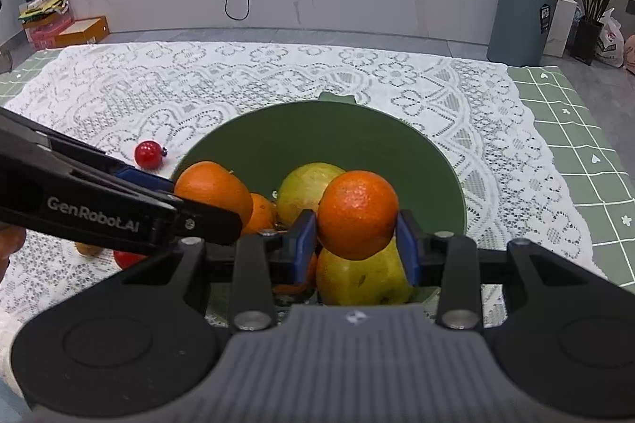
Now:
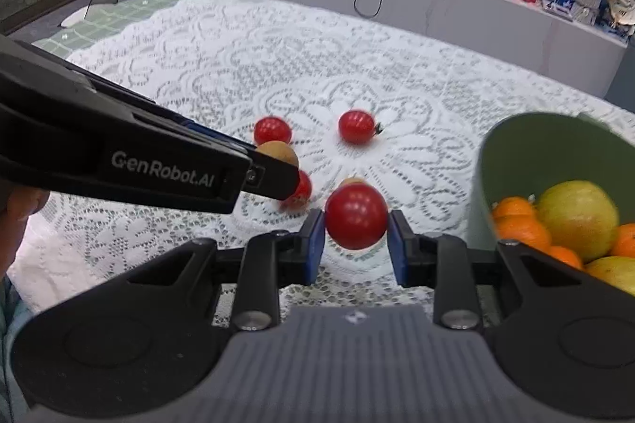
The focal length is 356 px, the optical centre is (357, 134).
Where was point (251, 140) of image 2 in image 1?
hidden
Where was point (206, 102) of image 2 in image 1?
hidden
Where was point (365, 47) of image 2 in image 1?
[180, 71]
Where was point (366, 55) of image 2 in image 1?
[179, 80]
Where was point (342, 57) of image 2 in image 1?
[158, 88]
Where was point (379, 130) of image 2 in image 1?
[166, 153]
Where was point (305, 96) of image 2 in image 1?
[123, 136]
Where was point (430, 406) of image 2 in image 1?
on the gripper
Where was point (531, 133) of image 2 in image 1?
[260, 130]
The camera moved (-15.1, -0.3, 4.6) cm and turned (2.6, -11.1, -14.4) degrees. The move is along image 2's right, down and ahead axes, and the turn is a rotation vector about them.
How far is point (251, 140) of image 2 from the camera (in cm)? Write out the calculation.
Match in image 1: hidden, so can't triangulate
Estimated depth ~ 30.2 cm
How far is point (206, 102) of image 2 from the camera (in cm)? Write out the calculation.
Match in image 1: hidden, so can't triangulate
Estimated depth ~ 33.9 cm
